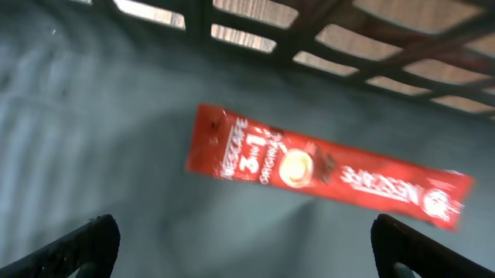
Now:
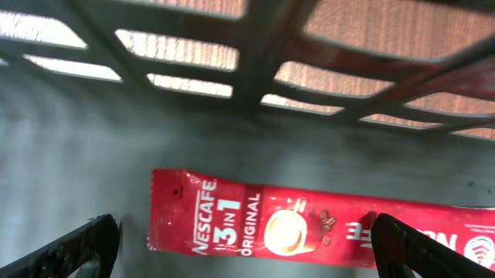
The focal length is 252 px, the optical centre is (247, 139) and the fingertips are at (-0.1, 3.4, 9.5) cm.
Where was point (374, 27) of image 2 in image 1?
out of view
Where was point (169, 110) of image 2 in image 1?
[215, 59]
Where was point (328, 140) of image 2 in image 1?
[337, 99]
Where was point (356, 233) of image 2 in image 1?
[349, 176]
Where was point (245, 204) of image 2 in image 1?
[269, 142]
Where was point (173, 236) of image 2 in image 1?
[206, 161]
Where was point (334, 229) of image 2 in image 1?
[333, 171]
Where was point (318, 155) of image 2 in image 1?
[327, 111]
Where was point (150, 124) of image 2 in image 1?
[197, 70]
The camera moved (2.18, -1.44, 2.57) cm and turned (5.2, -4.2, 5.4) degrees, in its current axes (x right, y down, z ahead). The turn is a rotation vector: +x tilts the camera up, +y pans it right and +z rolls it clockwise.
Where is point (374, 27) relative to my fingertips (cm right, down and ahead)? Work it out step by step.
Match in image 1: out of view, so can't triangulate
Depth by eye ~ 14.3 cm
Right of the camera ~ 7.3 cm
Down from the camera ~ -6.5 cm
From the fingertips = (right, down, depth) - fingertips = (7.3, -6.5, 14.3) - (-0.1, 3.4, 9.5) = (7.4, -9.9, 4.8) cm
Would the fingertips close on that exact spot? no
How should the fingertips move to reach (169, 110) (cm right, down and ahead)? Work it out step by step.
Match in image 1: (215, 59)
Lens distortion: small
Corrected for the turn = (215, 59) rotated by (-5.2, 4.2, -5.4) degrees = (228, 86)
Disparity in x = 228 - 169 = 59 px
Pixels from centre = 228 - 247 = -19 px
Depth = (focal length * move right - pixels from centre * move ahead) / disparity = (252 * 2.18 - (-19) * 2.57) / 59 = (549.36 - (-48.83)) / 59 = 598.19 / 59 = 10.1 cm
Right of the camera = (x - centre x) * depth / focal length = (169 - 247) * 10.1 / 252 = -3.1 cm
Down from the camera = (y - centre y) * depth / focal length = (110 - 139) * 10.1 / 252 = -1.2 cm
From the fingertips = (right, down, depth) - fingertips = (-3.1, -1.2, 10.1) - (-0.1, 3.4, 9.5) = (-3.0, -4.6, 0.6) cm
Would the fingertips close on that exact spot? no
